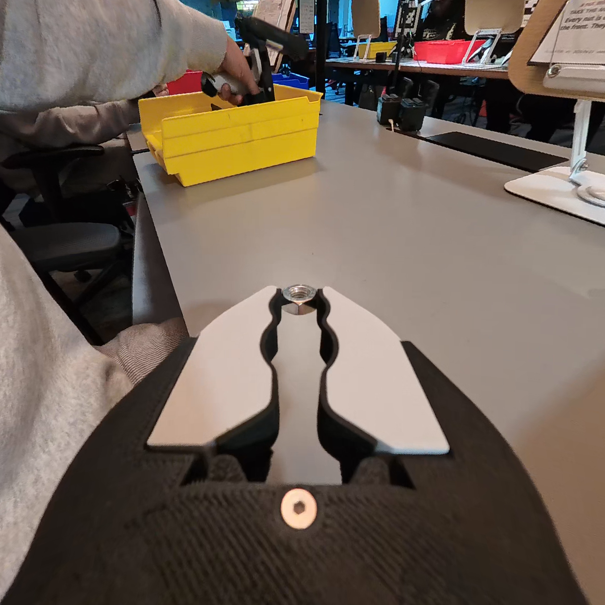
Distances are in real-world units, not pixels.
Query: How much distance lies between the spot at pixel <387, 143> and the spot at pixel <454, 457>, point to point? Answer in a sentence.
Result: They're about 718 millimeters apart.
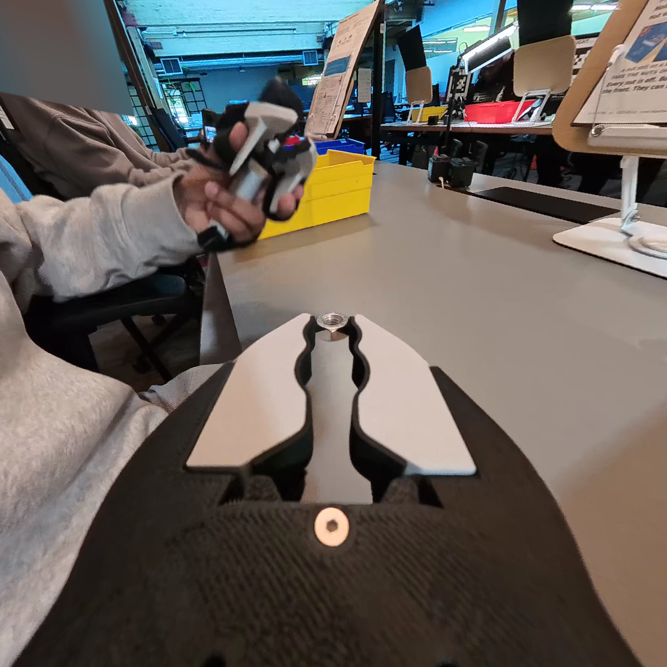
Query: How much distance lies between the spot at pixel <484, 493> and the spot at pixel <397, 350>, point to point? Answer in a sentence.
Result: They're about 53 millimeters apart.
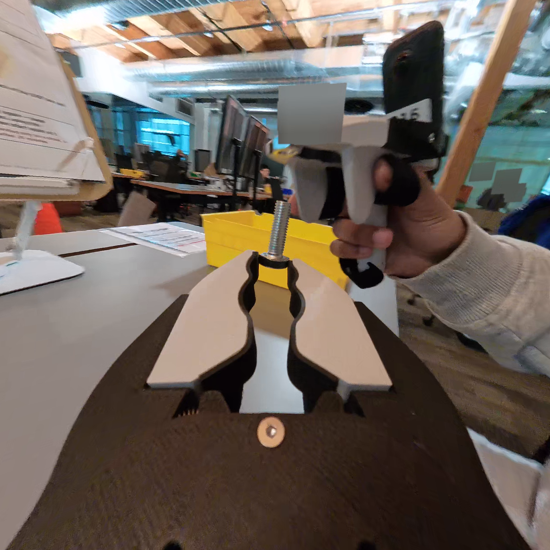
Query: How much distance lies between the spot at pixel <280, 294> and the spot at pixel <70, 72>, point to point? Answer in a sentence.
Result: They're about 478 millimeters apart.
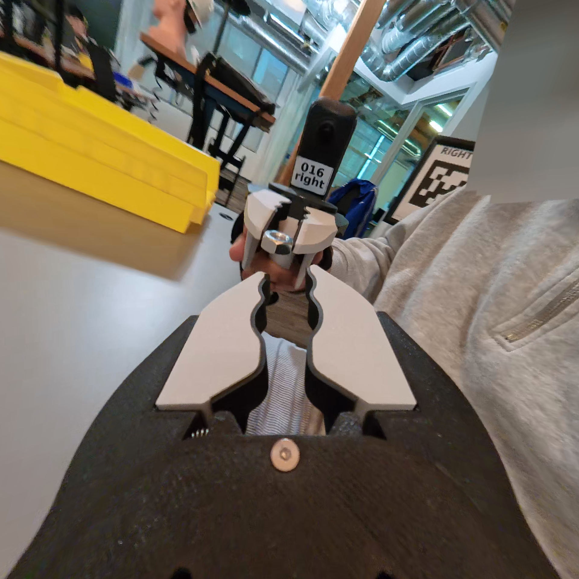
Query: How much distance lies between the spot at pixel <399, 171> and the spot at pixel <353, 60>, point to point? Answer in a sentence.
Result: They're about 2523 millimeters apart.
